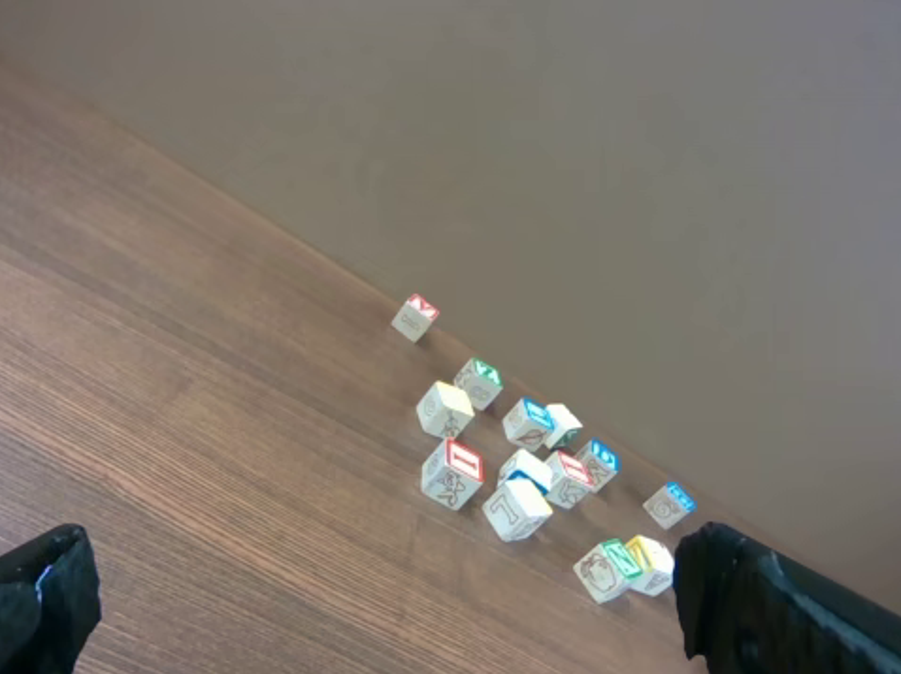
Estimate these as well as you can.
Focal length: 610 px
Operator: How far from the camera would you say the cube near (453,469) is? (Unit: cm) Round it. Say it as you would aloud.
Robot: forty centimetres
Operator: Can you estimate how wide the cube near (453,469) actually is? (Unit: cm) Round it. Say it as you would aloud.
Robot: four centimetres
